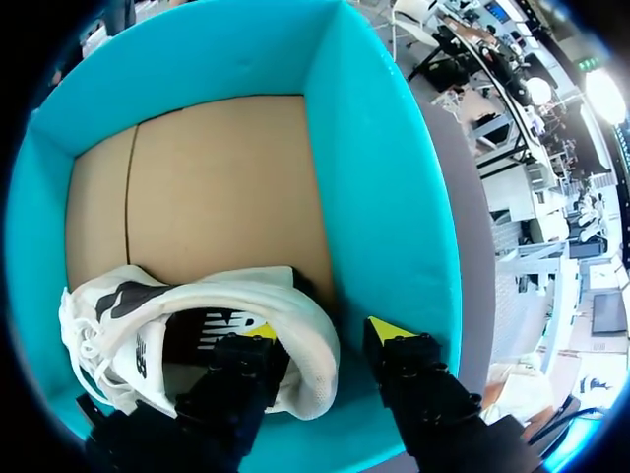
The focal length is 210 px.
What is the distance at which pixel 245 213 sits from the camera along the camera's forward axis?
174mm

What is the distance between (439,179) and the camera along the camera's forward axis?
0.073 meters

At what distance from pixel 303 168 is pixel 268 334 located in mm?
158

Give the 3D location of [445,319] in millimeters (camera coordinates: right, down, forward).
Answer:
(49, 33, 74)

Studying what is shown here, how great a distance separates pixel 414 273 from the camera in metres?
0.091

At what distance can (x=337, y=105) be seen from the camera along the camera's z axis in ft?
0.431

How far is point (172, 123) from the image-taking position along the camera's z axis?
0.150 meters

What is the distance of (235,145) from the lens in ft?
0.569

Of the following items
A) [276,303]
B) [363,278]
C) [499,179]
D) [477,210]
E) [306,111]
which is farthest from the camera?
[499,179]

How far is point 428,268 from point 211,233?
0.170 m

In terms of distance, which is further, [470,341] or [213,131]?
[470,341]

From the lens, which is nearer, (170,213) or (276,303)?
(276,303)

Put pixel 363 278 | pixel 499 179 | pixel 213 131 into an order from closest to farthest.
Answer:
1. pixel 363 278
2. pixel 213 131
3. pixel 499 179

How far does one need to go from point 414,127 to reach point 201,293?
120mm

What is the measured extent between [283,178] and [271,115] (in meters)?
0.077

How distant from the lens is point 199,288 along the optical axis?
0.268ft

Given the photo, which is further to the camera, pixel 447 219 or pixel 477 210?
pixel 477 210

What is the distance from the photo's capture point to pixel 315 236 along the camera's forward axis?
0.630ft

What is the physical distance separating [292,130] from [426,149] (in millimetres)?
163

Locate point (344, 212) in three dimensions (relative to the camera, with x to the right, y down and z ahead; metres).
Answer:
(0.011, -0.023, 0.154)

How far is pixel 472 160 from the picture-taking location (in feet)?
0.994

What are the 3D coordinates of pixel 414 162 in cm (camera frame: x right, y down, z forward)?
(3.7, -3.5, 7.9)

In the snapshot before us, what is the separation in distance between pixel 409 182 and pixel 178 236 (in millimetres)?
188
